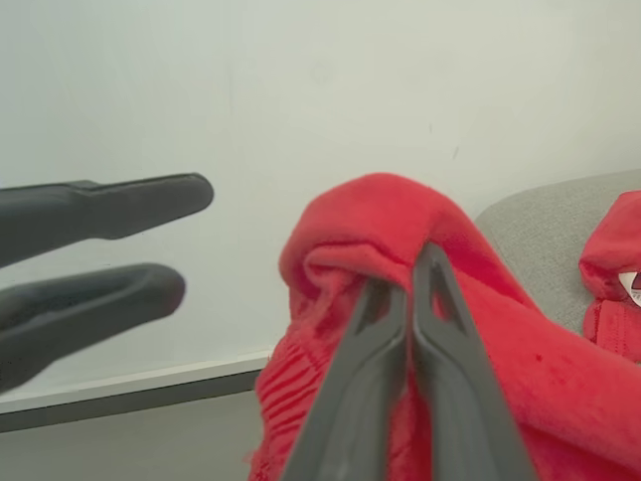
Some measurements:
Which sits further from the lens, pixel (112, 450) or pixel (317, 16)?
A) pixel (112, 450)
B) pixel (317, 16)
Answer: A)
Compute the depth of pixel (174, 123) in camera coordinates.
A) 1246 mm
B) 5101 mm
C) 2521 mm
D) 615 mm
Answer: D)
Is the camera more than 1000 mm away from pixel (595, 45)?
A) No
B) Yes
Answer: A)
